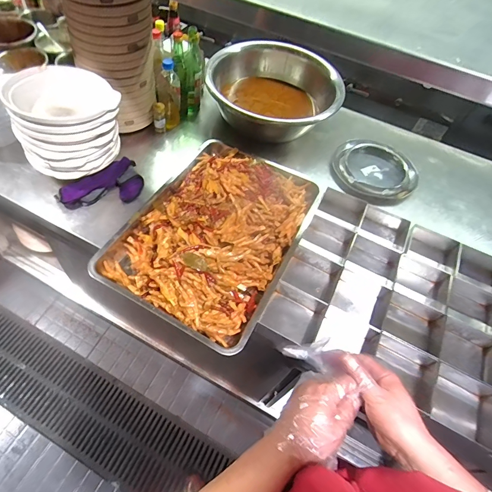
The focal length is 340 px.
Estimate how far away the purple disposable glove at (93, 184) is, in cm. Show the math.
Edge pixels: (58, 200), (135, 164)
Actual size ≈ 23.7 cm
Size in pixels = √((135 - 58)² + (200 - 164)²) = 85 px
Distance from the camera = focal length × actual size / size in pixels = 340 × 23.7 / 85 = 94.8 cm
